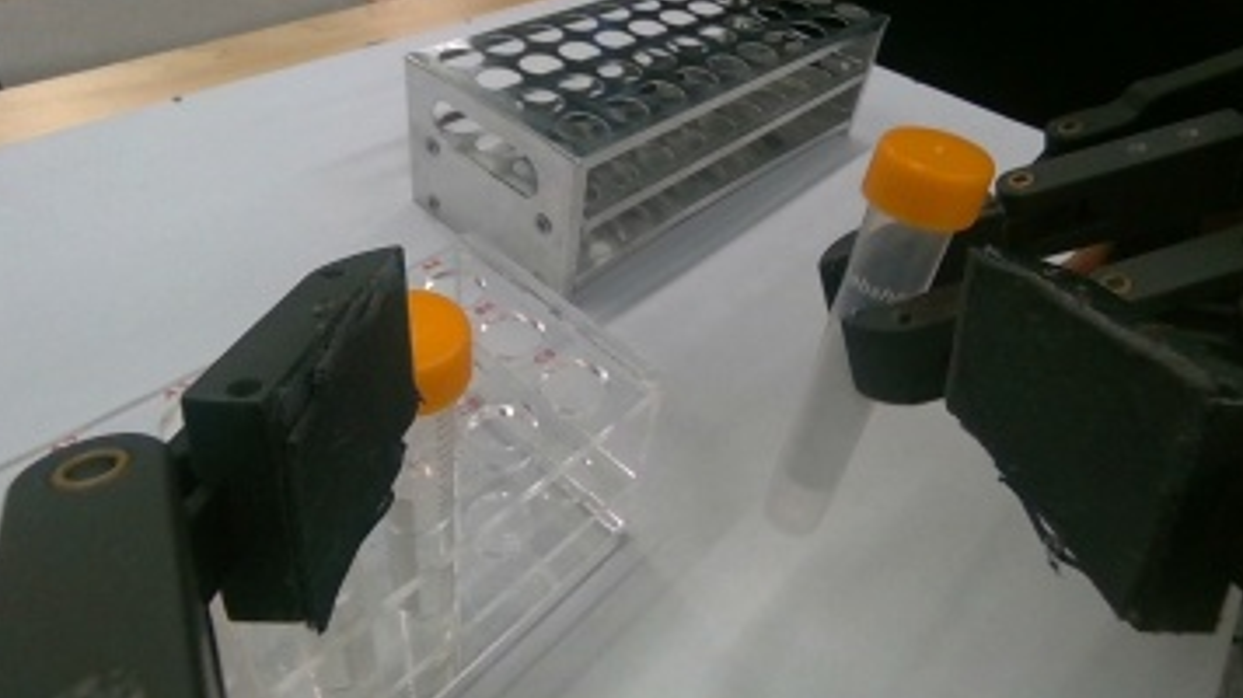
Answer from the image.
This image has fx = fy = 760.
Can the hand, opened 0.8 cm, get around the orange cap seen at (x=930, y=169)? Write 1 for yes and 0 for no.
0
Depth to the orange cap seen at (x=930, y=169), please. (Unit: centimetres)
The camera is 13.2 cm from the orange cap seen at (x=930, y=169).
